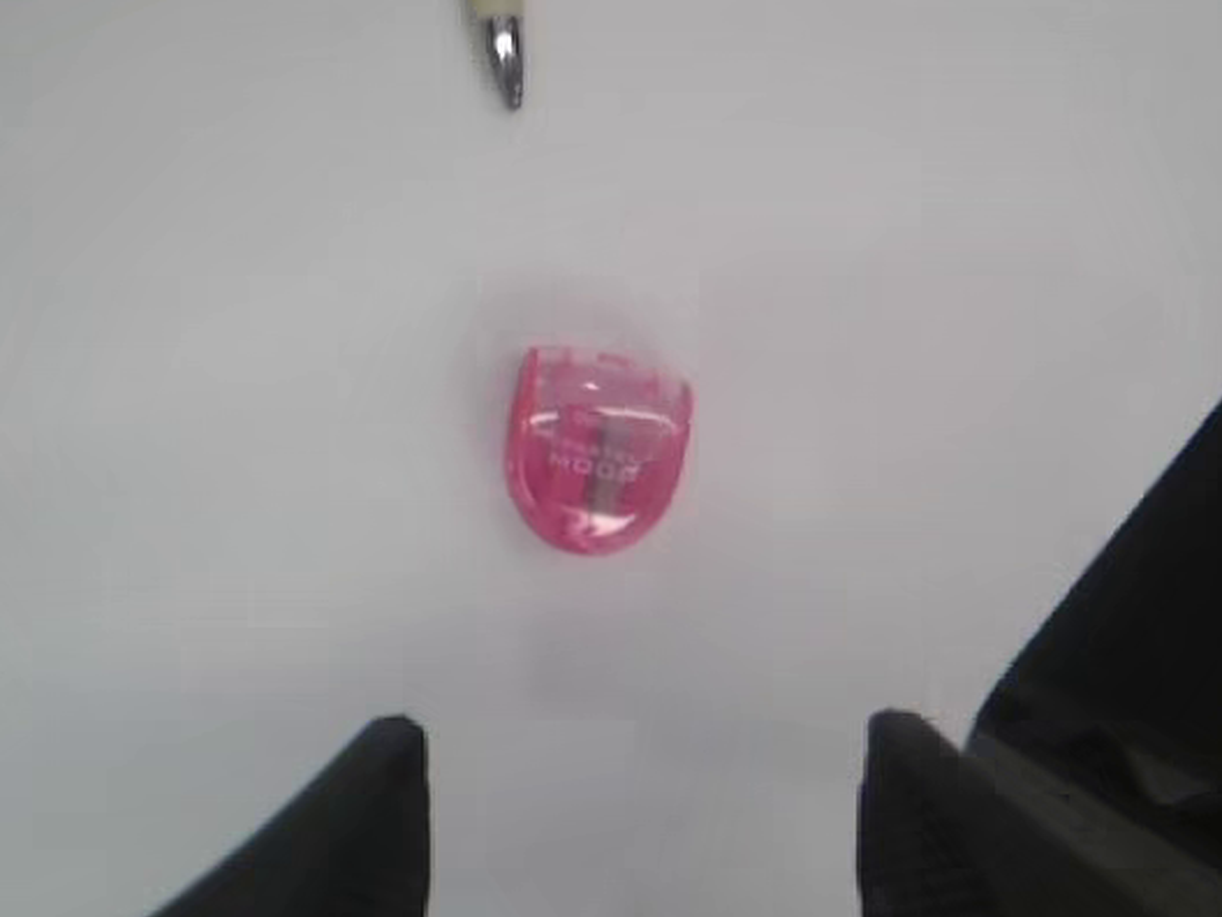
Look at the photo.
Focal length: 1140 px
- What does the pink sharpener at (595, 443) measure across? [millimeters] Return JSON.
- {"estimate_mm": 36}
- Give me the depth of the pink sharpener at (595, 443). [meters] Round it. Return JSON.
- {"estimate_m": 0.22}
